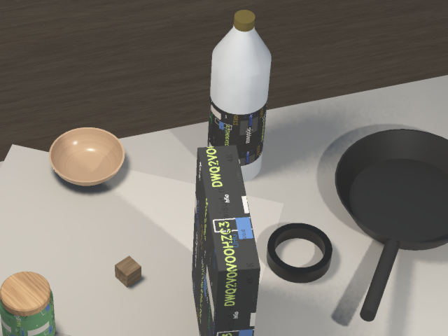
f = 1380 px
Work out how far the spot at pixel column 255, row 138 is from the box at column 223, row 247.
approximately 1.4 feet
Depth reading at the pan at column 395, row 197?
approximately 7.1 feet
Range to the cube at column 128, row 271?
approximately 6.6 feet
